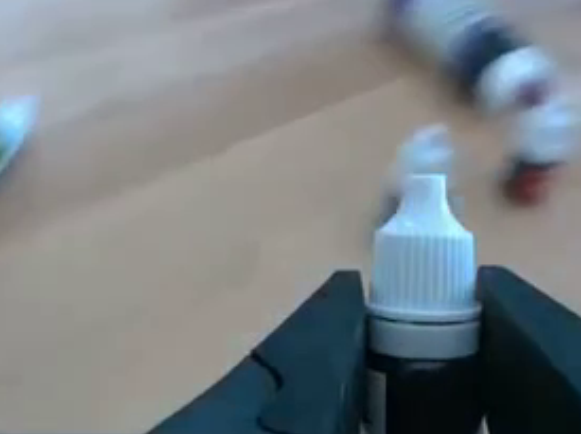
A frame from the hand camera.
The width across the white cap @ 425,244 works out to 0.014 metres.
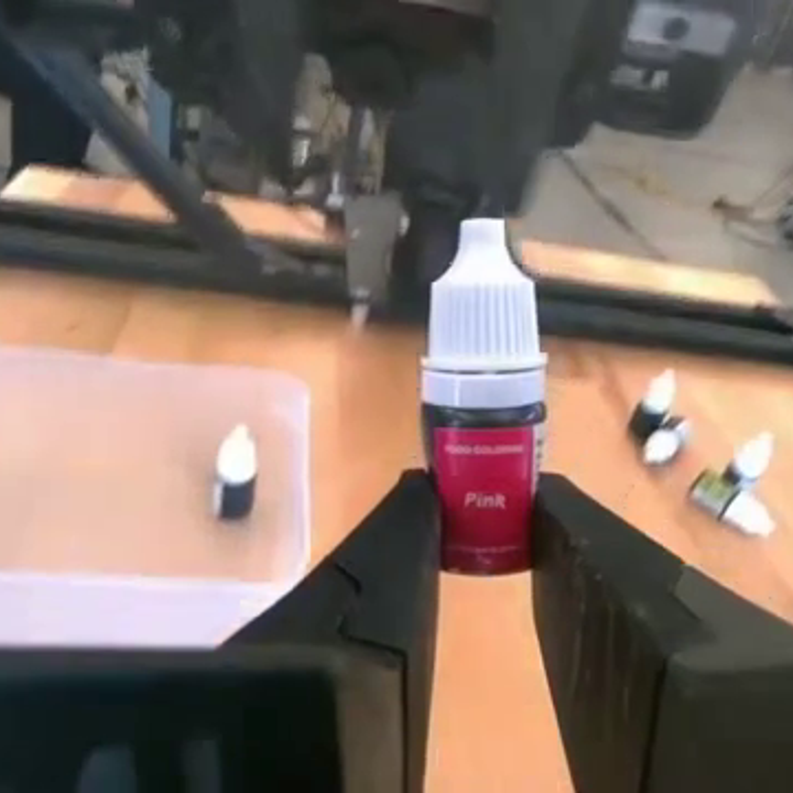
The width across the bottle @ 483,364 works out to 0.016 metres.
